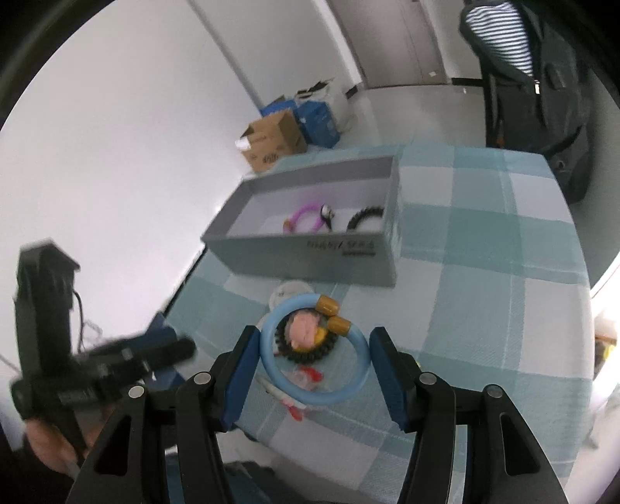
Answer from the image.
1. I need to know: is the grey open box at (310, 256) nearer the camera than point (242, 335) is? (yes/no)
No
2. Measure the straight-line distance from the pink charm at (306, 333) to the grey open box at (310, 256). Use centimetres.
The distance is about 5.7 centimetres.
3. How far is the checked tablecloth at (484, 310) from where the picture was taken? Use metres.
I'd estimate 0.137 metres.
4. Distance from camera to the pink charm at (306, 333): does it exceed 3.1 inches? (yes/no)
Yes
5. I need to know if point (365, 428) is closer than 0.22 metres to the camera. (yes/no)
Yes
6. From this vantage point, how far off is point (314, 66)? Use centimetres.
Maybe 134.2 centimetres.
